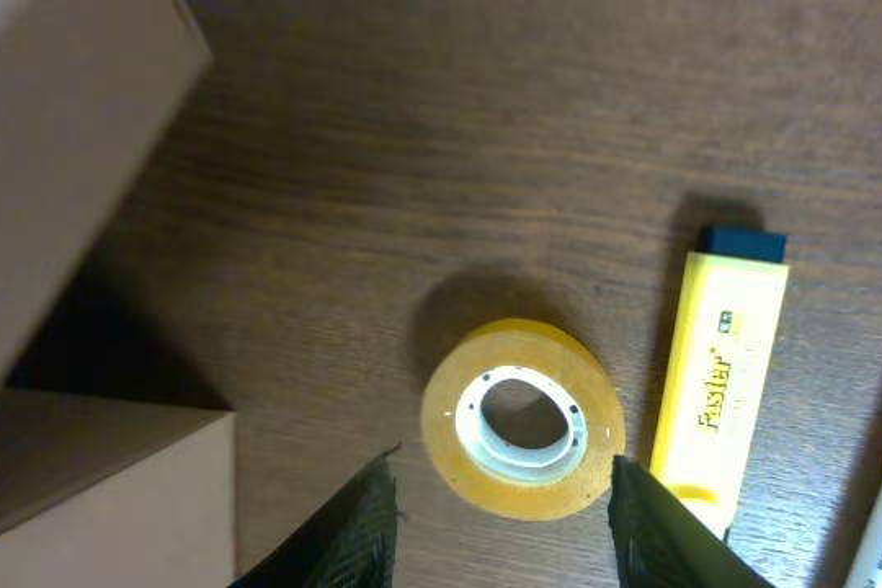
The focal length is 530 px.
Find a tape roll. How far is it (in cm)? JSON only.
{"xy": [531, 484], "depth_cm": 15.1}
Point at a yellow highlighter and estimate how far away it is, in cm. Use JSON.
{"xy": [734, 283], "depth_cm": 14.0}
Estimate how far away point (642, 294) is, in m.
0.157
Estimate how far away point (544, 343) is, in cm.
14.4
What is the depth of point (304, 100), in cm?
16.1
